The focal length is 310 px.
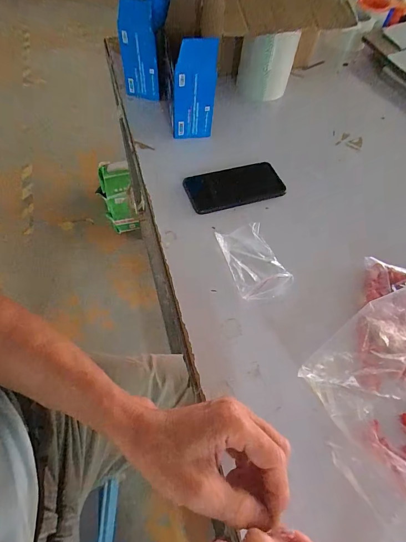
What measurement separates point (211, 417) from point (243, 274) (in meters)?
0.226

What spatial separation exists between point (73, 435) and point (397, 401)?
40.5 cm

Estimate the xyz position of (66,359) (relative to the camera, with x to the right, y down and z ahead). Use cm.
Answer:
(-12.9, 8.3, 29.5)

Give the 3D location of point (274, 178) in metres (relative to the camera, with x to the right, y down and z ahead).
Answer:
(0.120, -0.154, 0.523)

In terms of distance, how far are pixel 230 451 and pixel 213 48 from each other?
55.8cm

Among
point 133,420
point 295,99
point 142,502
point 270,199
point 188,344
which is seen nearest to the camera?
point 133,420

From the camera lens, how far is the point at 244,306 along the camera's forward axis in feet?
1.338

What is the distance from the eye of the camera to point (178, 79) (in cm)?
51.6

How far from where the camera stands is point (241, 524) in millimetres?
215

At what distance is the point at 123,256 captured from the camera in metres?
1.369

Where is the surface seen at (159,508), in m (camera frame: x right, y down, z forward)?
(-0.124, 0.679, 0.893)

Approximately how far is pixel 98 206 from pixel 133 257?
13.64 inches

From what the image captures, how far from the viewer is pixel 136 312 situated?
3.999 ft

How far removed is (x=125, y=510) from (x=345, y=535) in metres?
0.790

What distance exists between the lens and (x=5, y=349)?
301 millimetres

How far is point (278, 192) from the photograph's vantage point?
0.518m

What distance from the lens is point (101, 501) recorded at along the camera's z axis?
71.9 centimetres

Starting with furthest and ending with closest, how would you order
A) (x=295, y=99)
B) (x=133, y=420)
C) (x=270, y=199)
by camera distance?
(x=295, y=99)
(x=270, y=199)
(x=133, y=420)

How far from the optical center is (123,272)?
4.304 ft

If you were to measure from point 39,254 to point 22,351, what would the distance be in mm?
1307

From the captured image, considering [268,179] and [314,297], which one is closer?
[314,297]

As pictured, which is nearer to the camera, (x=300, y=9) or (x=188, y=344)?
(x=188, y=344)

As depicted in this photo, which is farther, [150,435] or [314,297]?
[314,297]
